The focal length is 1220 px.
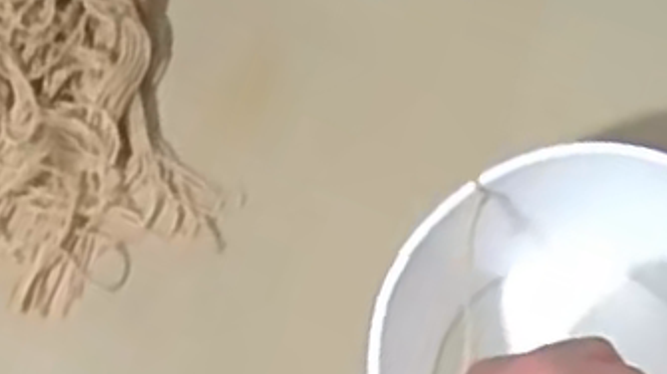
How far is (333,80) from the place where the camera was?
607 mm

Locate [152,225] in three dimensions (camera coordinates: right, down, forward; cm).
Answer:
(-8.8, 1.9, 60.5)

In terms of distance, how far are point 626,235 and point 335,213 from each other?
0.460ft

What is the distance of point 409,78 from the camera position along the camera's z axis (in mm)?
613

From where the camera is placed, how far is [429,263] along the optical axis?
0.453 m

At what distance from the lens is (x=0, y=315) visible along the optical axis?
0.602 m

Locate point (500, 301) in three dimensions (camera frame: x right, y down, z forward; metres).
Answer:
(0.079, 0.054, 0.569)

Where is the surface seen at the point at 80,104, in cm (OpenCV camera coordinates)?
(-12.2, -4.0, 60.8)

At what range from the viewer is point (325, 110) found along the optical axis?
0.606m

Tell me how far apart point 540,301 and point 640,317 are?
0.154 ft

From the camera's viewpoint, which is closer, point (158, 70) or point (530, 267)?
point (530, 267)

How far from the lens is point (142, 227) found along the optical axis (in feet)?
1.991

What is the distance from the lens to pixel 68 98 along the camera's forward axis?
1.998 ft

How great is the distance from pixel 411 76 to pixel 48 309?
21.1cm

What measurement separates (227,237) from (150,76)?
92 millimetres

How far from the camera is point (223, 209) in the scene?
60.3 centimetres

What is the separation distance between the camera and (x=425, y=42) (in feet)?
2.025

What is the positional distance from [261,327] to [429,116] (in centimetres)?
13.7

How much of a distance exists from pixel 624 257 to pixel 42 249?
0.917 ft
